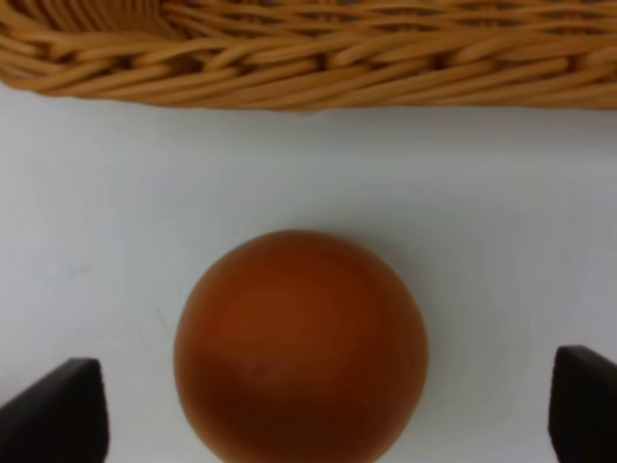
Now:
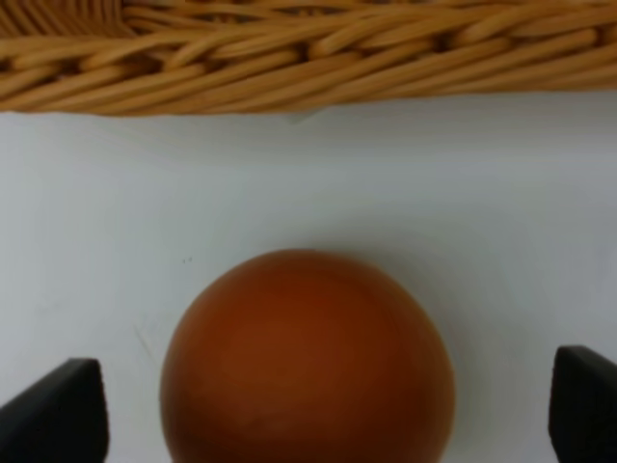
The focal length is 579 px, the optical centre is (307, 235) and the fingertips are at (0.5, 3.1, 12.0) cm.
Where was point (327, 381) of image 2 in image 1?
[315, 338]
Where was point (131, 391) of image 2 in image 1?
[145, 352]
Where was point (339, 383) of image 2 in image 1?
[326, 341]
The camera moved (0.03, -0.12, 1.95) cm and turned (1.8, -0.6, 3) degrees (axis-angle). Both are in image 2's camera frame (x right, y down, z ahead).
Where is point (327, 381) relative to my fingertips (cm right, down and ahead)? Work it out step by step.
In image 1: (315, 338)
Lens distortion: small
Corrected for the turn = (315, 338) rotated by (-1.8, 0.6, -3) degrees = (327, 356)
Parallax in y = 356 - 381 = -25 px
Pixels from centre = 356 - 235 = 121 px
Depth = (focal length * move down - pixels from centre * move ahead) / parallax = (579 * (-0.12) - 121 * 1.95) / (-25) = (-69.48 - 235.95) / (-25) = -305.43 / (-25) = 12.2 cm
Right of the camera = (x - centre x) * depth / focal length = (327 - 307) * 12.2 / 579 = 0.4 cm
Down from the camera = (y - centre y) * depth / focal length = (381 - 235) * 12.2 / 579 = 3.1 cm
Offset = (right, down, depth) - fingertips = (0.4, 3.1, 12.2) - (0.5, 3.1, 12.0) = (-0.1, 0.0, 0.2) cm
Between the fingers? yes
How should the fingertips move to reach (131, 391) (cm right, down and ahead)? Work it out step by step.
In image 1: (145, 352)
Lens distortion: small, but the parallax is too slight for a reliable depth
Depth ≈ 17.3 cm
Right of the camera = (x - centre x) * depth / focal length = (131 - 307) * 17.3 / 579 = -5.3 cm
Down from the camera = (y - centre y) * depth / focal length = (391 - 235) * 17.3 / 579 = 4.7 cm
Offset = (right, down, depth) - fingertips = (-5.3, 4.7, 17.3) - (0.5, 3.1, 12.0) = (-5.8, 1.6, 5.3) cm
Between the fingers? no
